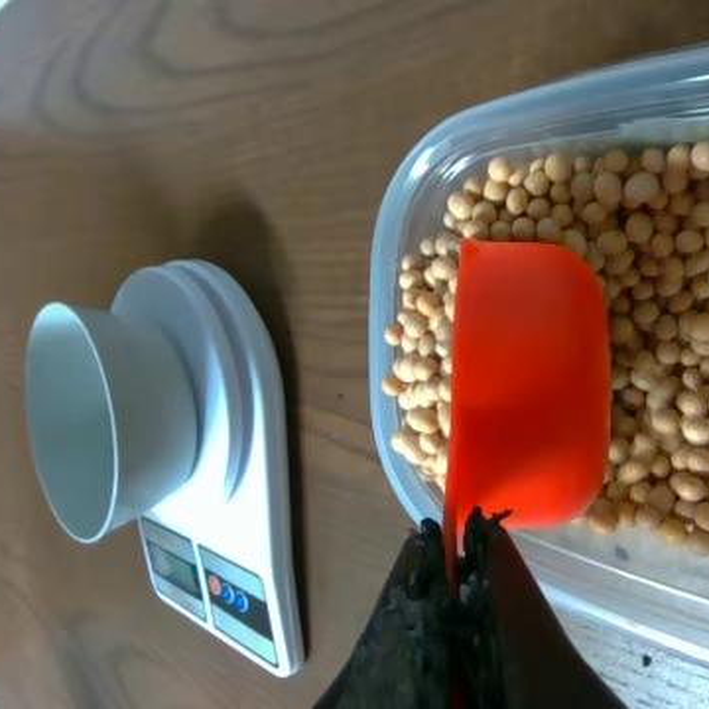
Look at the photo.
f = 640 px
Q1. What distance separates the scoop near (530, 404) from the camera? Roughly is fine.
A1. 12 cm.

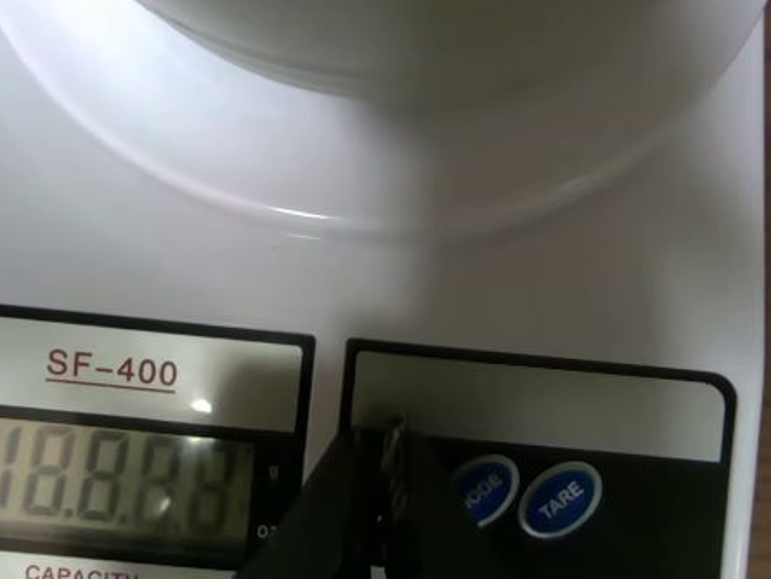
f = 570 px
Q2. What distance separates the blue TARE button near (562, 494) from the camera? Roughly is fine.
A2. 10 cm.

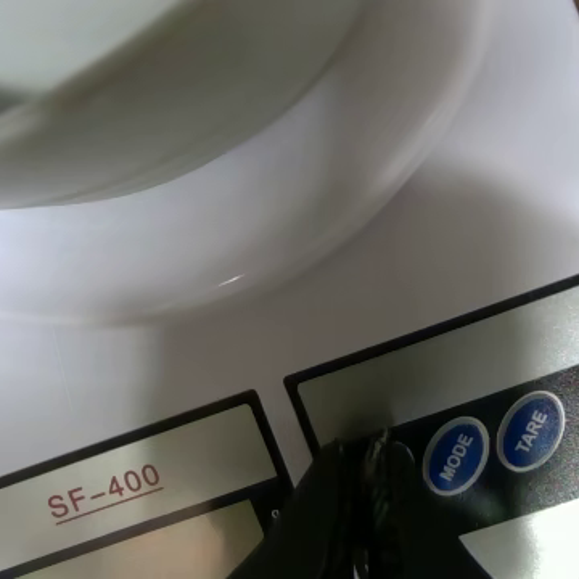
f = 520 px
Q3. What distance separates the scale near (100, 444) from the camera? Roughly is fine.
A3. 10 cm.

